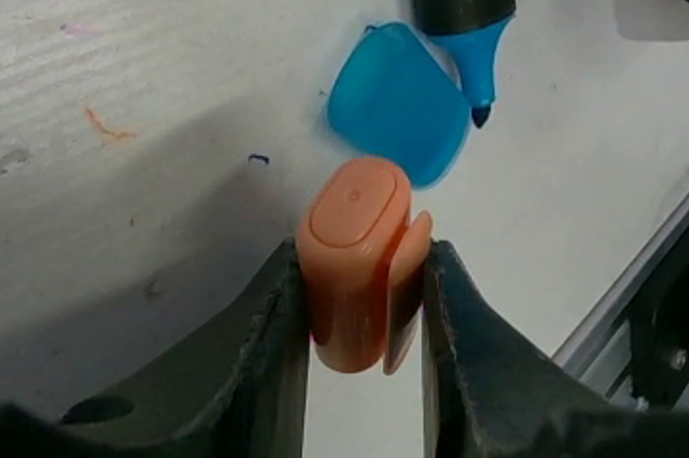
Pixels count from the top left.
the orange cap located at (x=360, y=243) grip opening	0.021 meters
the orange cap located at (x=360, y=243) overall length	0.038 meters
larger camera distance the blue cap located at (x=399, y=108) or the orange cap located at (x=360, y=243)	The blue cap
